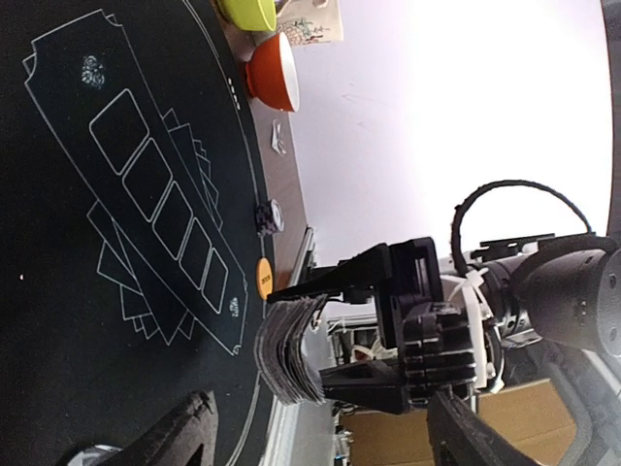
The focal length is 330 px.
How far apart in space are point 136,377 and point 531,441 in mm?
2987

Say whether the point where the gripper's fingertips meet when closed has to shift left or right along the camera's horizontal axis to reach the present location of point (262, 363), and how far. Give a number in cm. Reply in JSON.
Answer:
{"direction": "left", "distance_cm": 2.9}

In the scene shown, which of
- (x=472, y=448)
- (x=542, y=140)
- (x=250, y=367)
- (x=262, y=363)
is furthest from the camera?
(x=542, y=140)

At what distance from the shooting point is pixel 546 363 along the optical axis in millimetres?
2253

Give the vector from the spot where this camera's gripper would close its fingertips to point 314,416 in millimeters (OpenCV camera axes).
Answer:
(-10, 277, 470)

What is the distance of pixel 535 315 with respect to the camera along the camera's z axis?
0.515 feet

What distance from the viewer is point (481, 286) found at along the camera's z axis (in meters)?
0.186

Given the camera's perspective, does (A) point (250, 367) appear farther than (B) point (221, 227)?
Yes

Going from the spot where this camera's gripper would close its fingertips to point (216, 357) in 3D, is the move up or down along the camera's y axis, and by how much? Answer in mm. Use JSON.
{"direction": "down", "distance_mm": 36}

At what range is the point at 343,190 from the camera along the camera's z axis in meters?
0.787

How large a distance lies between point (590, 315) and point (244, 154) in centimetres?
35.0

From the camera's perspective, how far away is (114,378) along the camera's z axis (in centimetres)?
12.4

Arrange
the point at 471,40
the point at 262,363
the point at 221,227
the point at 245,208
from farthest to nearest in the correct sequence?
the point at 471,40, the point at 245,208, the point at 221,227, the point at 262,363

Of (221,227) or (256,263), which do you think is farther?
(256,263)

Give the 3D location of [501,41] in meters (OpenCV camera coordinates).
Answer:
(0.449, -0.498, 0.617)

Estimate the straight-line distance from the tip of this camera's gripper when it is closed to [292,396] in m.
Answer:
0.064

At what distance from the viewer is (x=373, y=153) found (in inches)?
29.60

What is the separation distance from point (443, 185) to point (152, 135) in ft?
2.372

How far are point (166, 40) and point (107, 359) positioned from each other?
213 millimetres

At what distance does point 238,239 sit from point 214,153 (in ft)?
0.288

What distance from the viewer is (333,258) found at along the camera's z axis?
0.857m

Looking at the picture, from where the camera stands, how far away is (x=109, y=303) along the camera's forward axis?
13.1 cm

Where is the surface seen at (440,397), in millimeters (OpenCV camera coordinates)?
(36, 46, 85)

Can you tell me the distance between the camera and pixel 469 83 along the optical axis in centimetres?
66.9

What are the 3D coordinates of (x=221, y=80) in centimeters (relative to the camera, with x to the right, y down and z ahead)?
(-10.1, -16.8, 29.8)

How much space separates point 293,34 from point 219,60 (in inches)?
7.76

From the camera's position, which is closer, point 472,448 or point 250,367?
point 472,448
